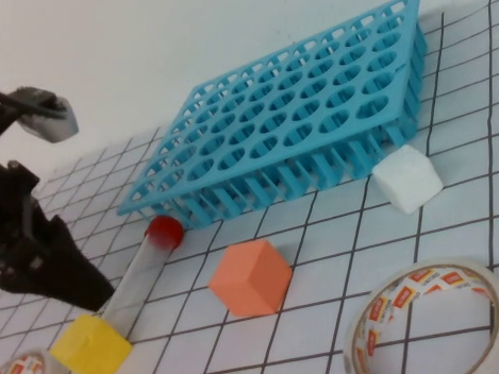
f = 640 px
> I'm about to grab the red cap. How wide is it?
30 millimeters, roughly.
> From the camera, how far is the red cap?
535 millimeters, roughly.
